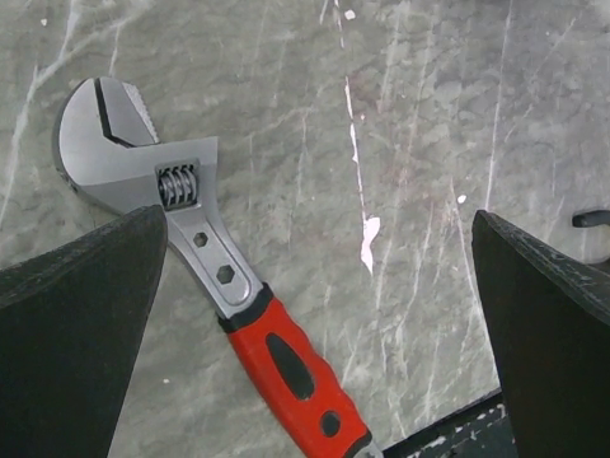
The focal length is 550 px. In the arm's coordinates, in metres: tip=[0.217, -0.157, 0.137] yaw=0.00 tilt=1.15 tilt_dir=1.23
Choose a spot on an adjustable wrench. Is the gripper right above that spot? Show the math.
Adjustable wrench: pixel (132, 172)
Where the gripper would land: (158, 225)
Error right in the image: about -0.018 m
Error up in the image: about 0.021 m
Image right, in the arm's axes = (cos(yaw), sin(yaw)) = (cos(0.00), sin(0.00)) = (1.000, 0.000)
Image up, in the arm's axes = (-sin(yaw), cos(yaw)) = (0.000, 1.000)
Move = error right * image right + error up * image up = -0.018 * (1.000, 0.000) + 0.021 * (0.000, 1.000) = (-0.018, 0.021) m
New position = tip + move = (0.217, -0.157) + (-0.018, 0.021) = (0.199, -0.136) m
Distance to move = sqrt((-0.018)^2 + 0.021^2) = 0.028 m
Lined up (within 0.02 m)? 0.028 >= 0.02, so no
